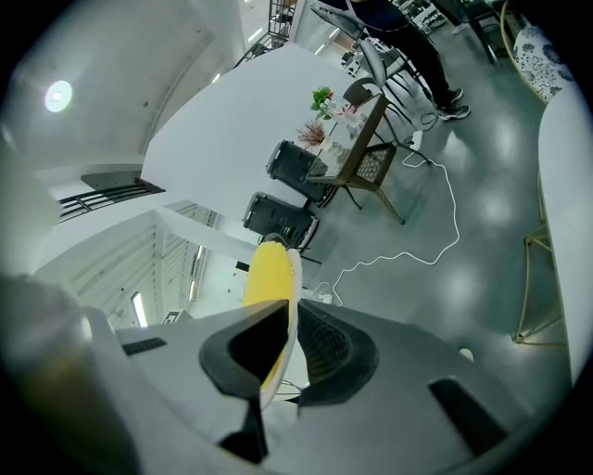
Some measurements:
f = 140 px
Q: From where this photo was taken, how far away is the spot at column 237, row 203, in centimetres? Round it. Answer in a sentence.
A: The z-distance from the camera to the spot at column 237, row 203 is 257 cm.
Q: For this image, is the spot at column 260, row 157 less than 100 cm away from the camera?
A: Nope.
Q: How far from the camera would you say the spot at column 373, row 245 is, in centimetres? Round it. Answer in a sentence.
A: The spot at column 373, row 245 appears at a camera distance of 109 cm.
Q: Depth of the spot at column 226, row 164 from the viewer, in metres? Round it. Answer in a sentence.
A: The camera sees the spot at column 226, row 164 at a depth of 2.25 m.
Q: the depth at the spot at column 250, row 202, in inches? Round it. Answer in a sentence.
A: The distance between the lens and the spot at column 250, row 202 is 79 in.
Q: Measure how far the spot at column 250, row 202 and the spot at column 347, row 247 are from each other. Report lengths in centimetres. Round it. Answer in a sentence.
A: The vector from the spot at column 250, row 202 to the spot at column 347, row 247 has a length of 149 cm.
